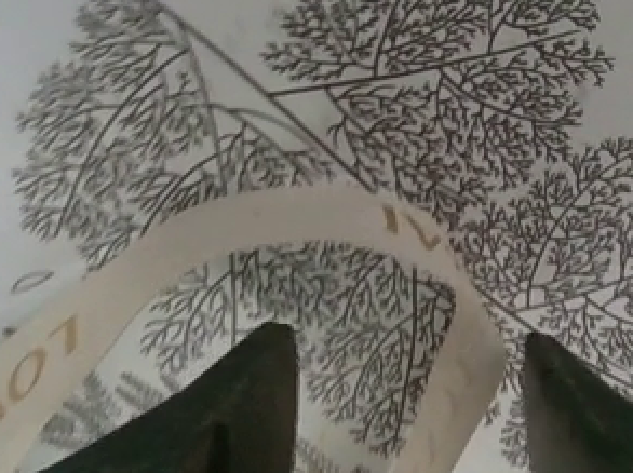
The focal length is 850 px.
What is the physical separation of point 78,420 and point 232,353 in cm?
5.2

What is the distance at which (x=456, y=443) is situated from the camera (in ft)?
0.570

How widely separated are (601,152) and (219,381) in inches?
3.14

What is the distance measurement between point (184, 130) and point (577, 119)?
0.223 feet

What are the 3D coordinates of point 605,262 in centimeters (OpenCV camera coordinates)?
(5.6, 0.5, 15.8)

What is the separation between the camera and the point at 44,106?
14.3 centimetres

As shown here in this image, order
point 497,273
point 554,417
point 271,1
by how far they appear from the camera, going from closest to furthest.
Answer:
point 554,417
point 271,1
point 497,273

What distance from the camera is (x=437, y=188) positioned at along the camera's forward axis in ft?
0.494

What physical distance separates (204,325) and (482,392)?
57mm

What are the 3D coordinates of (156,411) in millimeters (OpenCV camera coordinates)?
(-19, 21, 106)

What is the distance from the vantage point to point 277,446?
129mm

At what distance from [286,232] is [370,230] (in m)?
0.015

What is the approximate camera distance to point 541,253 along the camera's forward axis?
156mm

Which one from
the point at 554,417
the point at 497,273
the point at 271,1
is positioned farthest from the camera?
the point at 497,273

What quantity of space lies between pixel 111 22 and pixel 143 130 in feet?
0.059

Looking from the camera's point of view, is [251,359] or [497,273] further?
[497,273]

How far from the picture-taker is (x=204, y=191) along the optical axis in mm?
149

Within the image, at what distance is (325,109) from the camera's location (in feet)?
0.473

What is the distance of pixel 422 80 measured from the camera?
0.467ft

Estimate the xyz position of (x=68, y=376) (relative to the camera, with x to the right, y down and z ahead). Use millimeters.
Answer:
(-46, 26, 162)

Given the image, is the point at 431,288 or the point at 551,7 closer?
the point at 551,7

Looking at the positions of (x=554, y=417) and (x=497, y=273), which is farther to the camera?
(x=497, y=273)

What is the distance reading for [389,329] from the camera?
0.162 meters
